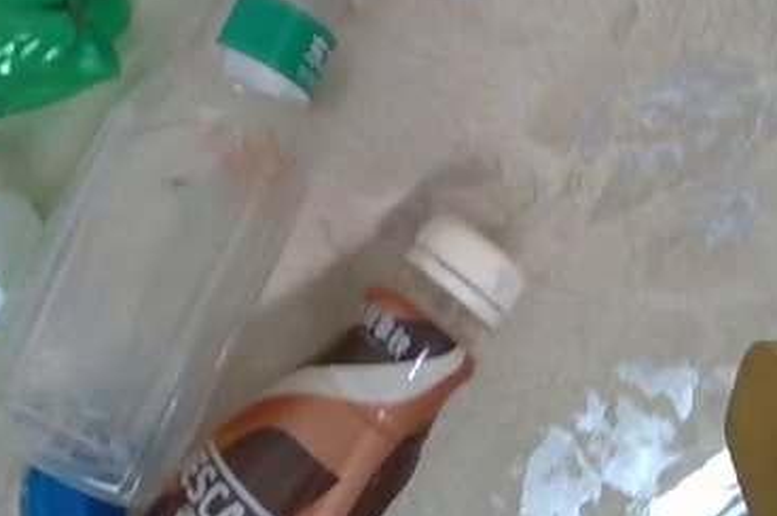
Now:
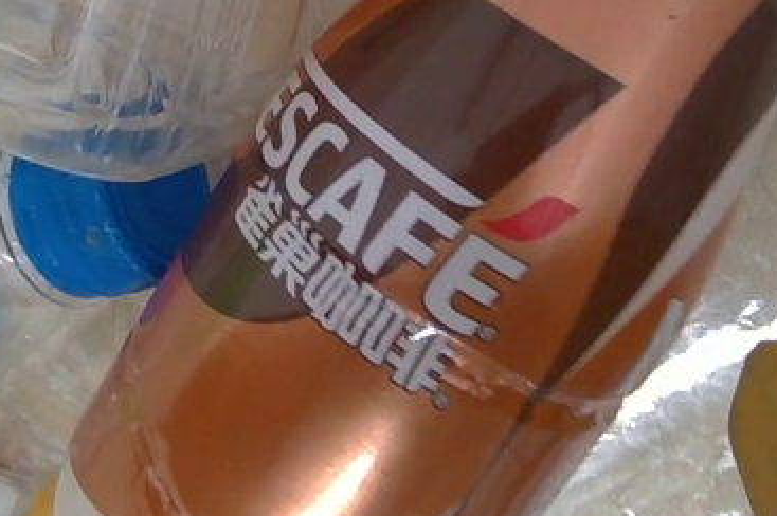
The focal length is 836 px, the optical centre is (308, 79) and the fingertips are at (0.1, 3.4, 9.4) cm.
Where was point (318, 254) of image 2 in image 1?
out of view
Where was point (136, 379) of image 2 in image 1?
out of view
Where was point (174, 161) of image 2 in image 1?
[131, 494]
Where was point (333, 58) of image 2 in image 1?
[225, 450]
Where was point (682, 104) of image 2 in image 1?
[364, 488]
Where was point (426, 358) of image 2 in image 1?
out of view
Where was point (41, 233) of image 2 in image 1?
out of view
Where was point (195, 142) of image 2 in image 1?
[144, 484]
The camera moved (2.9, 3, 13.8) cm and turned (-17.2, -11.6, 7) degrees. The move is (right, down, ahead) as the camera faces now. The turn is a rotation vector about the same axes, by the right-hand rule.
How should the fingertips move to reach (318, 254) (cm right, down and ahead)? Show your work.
In image 1: out of view, so can't triangulate
Depth ≈ 8.8 cm
Right of the camera = (x − centre x) × depth / focal length = (318 − 308) × 8.8 / 836 = 0.1 cm
Down from the camera = (y − centre y) × depth / focal length = (254 − 79) × 8.8 / 836 = 1.8 cm
Offset = (right, down, depth) − fingertips = (0.1, 1.8, 8.8) − (0.1, 3.4, 9.4) = (0.0, -1.6, -0.6) cm
If I closed now, would that point be between the fingertips? maybe
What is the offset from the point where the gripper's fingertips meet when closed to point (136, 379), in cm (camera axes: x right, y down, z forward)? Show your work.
In image 1: out of view, so can't triangulate
Depth ≈ 10.2 cm
Right of the camera = (x − centre x) × depth / focal length = (136 − 308) × 10.2 / 836 = -2.1 cm
Down from the camera = (y − centre y) × depth / focal length = (379 − 79) × 10.2 / 836 = 3.7 cm
Offset = (right, down, depth) − fingertips = (-2.1, 3.7, 10.2) − (0.1, 3.4, 9.4) = (-2.2, 0.3, 0.8) cm
If I closed now, would that point be between the fingertips? maybe
